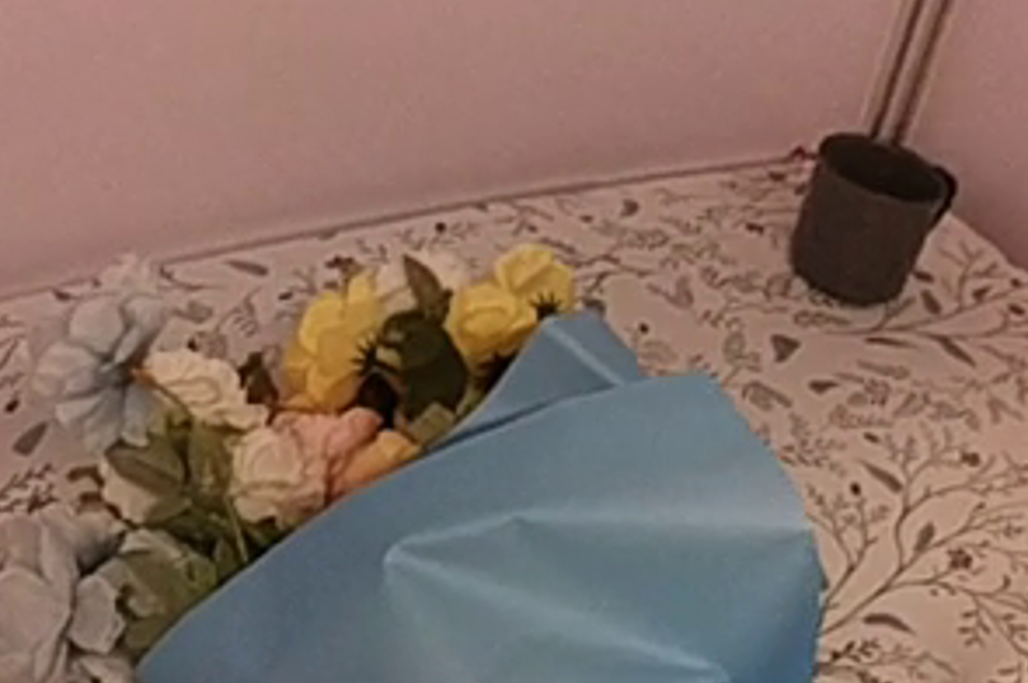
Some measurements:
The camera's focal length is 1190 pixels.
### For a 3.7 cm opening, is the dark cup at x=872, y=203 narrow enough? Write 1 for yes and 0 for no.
0

